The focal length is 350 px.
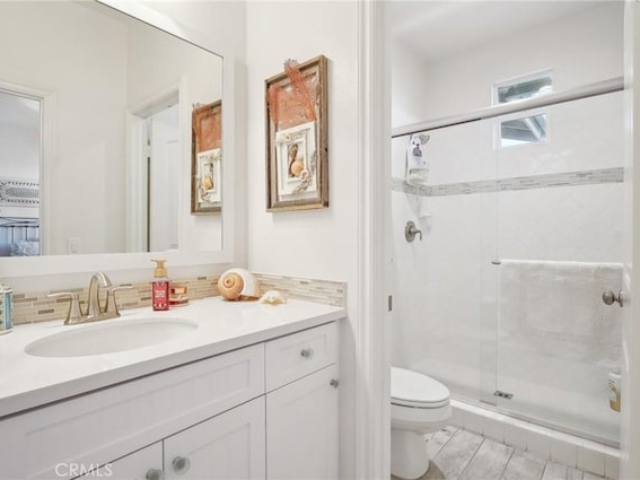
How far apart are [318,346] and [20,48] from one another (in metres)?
1.33

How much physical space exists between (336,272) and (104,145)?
958 mm

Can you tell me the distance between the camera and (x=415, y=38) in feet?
8.52

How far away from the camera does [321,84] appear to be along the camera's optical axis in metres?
1.34

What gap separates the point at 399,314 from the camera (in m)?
2.45

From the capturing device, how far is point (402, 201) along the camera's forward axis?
238cm

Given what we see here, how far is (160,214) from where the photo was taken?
54.8 inches

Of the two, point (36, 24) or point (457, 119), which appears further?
point (457, 119)

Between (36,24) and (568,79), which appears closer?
(36,24)

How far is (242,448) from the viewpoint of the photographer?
3.07 ft

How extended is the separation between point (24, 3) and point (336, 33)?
1.01 metres

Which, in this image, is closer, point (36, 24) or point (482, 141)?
point (36, 24)

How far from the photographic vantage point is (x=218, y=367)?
2.91 feet

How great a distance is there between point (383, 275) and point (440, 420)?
0.80 metres

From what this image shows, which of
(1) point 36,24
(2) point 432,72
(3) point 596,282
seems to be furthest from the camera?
(2) point 432,72

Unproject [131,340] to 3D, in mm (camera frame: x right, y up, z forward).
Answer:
(-607, -323, 1114)

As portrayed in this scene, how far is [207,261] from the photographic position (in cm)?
152

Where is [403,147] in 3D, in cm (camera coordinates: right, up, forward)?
(57, 64, 241)

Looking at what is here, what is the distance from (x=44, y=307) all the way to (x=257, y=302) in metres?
0.70

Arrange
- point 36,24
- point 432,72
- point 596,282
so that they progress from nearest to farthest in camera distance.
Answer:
point 36,24
point 596,282
point 432,72

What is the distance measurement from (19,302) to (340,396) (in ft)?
3.56

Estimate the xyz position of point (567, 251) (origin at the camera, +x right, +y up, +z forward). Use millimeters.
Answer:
(1527, -69, 2191)

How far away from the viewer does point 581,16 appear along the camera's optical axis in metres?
2.35
